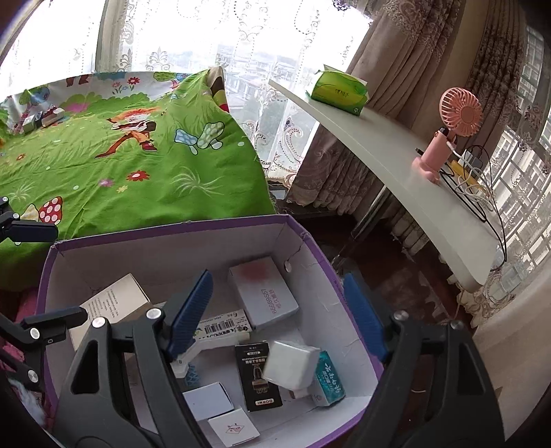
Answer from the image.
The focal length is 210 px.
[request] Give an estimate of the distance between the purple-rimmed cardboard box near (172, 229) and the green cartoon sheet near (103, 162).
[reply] 8 in
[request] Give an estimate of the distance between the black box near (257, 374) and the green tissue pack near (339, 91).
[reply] 21 in
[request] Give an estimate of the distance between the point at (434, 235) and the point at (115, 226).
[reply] 14 in
